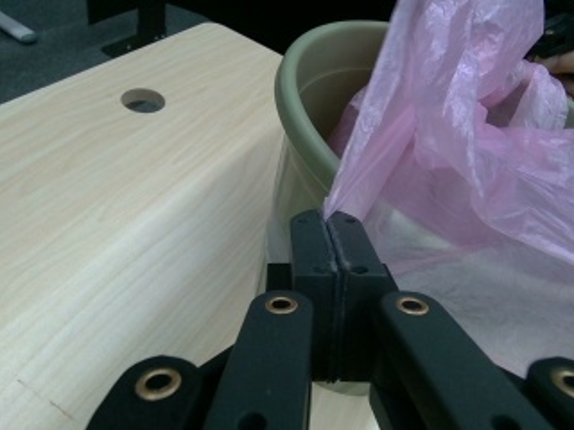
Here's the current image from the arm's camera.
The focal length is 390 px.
Camera distance of the surface at (8, 344) in cm? Answer: 25.9
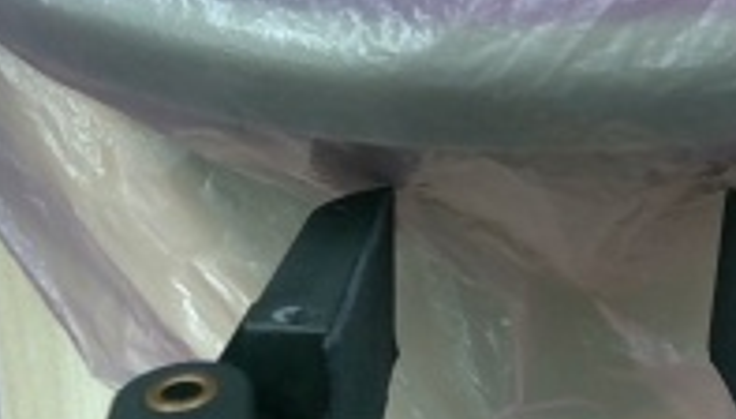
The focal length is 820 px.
Camera distance of the surface at (345, 263) in cm? Answer: 8.0
